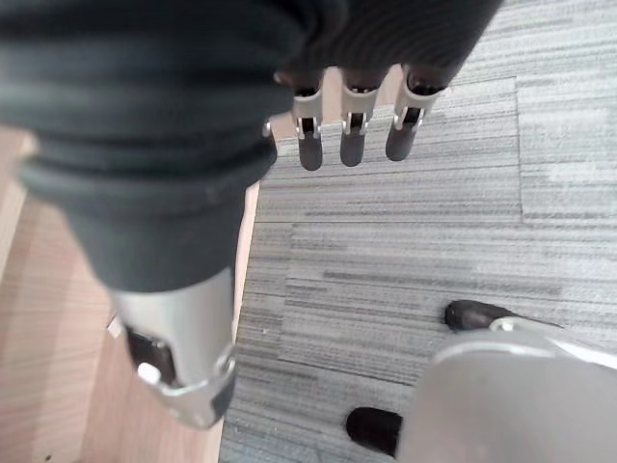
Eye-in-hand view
What is the distance between the camera and the surface at x=171, y=301, in m? Roughly is fine. Approx. 0.07 metres
What is the distance between the camera and the surface at x=323, y=253, in m? Roughly is fine. Approx. 0.62 metres
What is the distance between the camera and the surface at x=380, y=207, in m? Roughly is fine. Approx. 0.59 metres
What is the distance between the camera and the surface at x=404, y=98, in m? Roughly is fine. Approx. 0.13 metres
What is the distance between the camera and the surface at x=254, y=201, in m? Roughly is fine. Approx. 0.71 metres
What is the distance between the camera and the surface at x=576, y=171, in m? Roughly is fine. Approx. 0.50 metres
What depth does the camera see the surface at x=318, y=79 at, in m? Roughly is fine. Approx. 0.13 metres
